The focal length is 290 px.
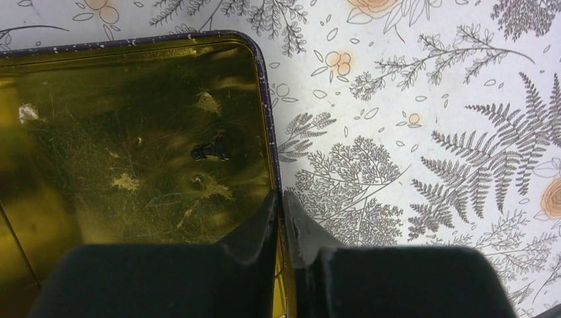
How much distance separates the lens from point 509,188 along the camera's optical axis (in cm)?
22.8

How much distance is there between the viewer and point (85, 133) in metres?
0.167

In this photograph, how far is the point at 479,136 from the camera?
0.687 feet

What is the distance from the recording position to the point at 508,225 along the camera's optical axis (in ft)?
0.787

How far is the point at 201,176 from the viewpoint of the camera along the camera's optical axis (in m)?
0.183

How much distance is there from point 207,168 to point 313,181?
74mm

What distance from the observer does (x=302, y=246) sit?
0.078 m

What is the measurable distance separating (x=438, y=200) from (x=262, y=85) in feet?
0.533

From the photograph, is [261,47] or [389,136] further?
[389,136]

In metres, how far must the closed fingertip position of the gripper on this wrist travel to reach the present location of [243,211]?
0.055

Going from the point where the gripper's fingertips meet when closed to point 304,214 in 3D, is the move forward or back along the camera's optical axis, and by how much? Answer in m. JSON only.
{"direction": "back", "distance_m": 0.043}

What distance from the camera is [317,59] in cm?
17.7

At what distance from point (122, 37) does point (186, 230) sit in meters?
0.124

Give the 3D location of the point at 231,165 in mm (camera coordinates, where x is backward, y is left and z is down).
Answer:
(-183, 33, 2)

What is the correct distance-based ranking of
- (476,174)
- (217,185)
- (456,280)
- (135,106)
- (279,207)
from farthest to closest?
(476,174) → (217,185) → (135,106) → (279,207) → (456,280)

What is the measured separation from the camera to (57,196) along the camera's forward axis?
0.582 ft

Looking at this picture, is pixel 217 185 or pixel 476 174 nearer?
pixel 217 185

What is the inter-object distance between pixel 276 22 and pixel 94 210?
0.164m

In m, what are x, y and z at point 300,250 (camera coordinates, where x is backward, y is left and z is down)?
(-0.074, -0.005, 0.023)

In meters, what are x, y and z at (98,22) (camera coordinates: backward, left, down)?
(-0.156, 0.102, -0.077)

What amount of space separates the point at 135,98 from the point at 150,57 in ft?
0.081

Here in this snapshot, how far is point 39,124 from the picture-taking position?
162mm

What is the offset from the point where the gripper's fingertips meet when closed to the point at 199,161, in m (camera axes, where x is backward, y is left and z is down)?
(-0.031, 0.052, -0.019)

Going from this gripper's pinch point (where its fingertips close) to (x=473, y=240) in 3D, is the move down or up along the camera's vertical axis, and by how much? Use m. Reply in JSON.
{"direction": "down", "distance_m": 0.047}

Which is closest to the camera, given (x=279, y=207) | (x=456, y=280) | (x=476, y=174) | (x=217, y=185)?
(x=456, y=280)

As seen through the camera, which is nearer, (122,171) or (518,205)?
(122,171)

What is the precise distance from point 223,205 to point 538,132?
24.1 cm
